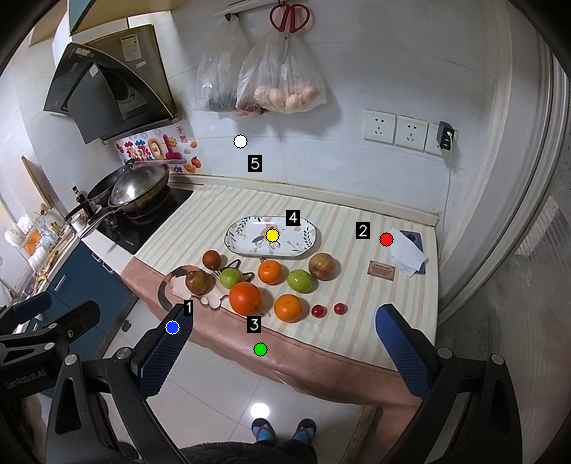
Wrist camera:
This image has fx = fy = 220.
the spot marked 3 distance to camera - 0.440 metres
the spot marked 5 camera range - 0.720 metres
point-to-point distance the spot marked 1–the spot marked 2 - 0.632 metres
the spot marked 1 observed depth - 0.089 metres
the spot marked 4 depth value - 0.665 metres
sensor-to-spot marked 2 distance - 0.608 metres
